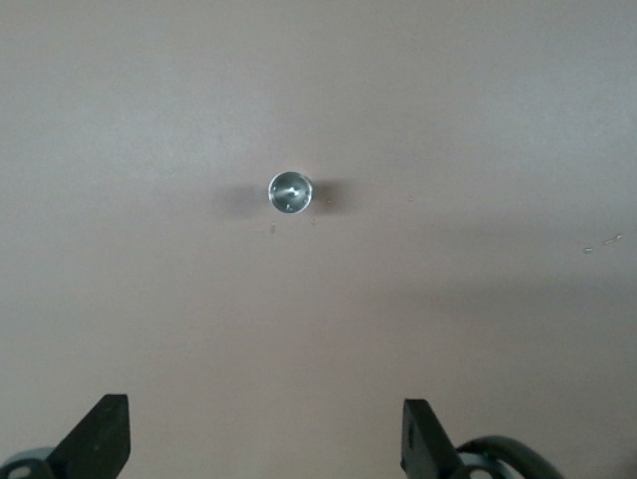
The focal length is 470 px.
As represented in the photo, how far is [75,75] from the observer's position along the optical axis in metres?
0.618

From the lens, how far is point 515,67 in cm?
60.8

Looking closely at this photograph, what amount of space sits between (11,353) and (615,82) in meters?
0.922

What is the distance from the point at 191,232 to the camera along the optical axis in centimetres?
64.4

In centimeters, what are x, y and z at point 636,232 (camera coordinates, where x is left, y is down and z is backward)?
(-42.2, -0.9, -63.5)

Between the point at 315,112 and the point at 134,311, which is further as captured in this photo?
the point at 134,311

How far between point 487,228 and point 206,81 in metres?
0.425

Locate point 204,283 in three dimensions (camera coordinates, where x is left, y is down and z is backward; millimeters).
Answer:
(161, 62, -654)

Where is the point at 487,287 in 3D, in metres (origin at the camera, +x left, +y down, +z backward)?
(-0.231, 0.065, -0.648)

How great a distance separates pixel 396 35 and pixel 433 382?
1.553 ft

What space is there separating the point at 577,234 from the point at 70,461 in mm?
667

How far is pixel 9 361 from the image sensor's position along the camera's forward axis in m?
0.676

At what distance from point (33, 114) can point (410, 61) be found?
0.518m

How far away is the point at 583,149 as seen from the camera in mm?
621

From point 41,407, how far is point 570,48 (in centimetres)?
89.7

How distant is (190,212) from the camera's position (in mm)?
641

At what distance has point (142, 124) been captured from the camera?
625 millimetres

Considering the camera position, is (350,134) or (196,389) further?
(196,389)

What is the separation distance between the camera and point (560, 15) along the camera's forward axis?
599mm

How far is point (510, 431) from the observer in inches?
26.62
